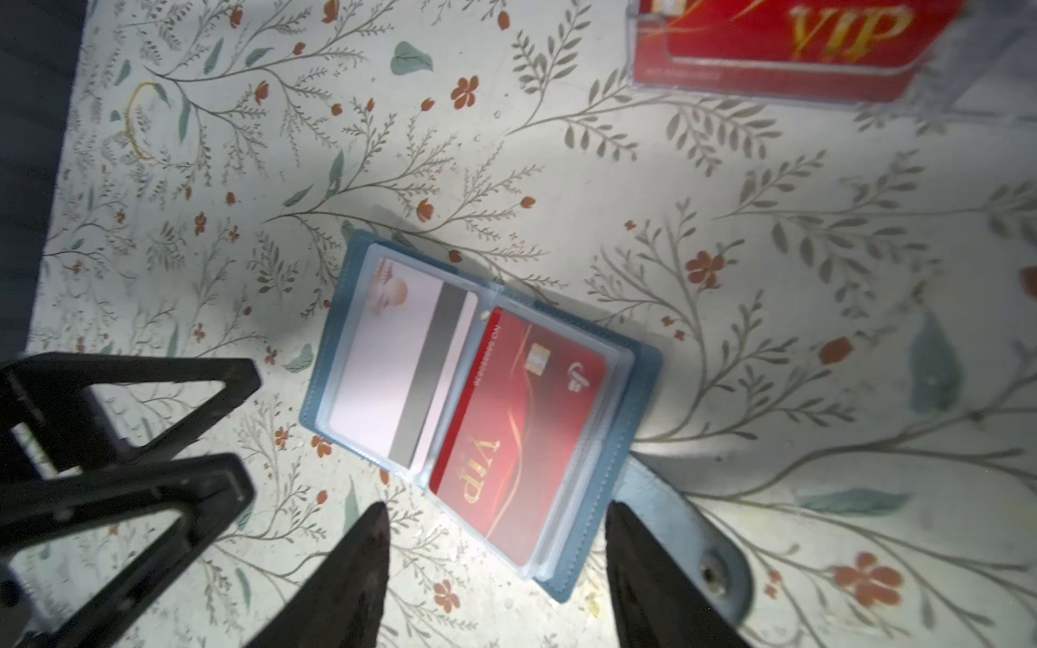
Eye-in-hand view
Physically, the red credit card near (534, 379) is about 8.8 centimeters in length.
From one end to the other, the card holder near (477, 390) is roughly 15.8 centimeters.
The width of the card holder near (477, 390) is 9.8 centimeters.
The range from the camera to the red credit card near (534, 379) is 15.2 centimeters.
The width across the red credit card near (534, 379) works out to 5.5 centimeters.
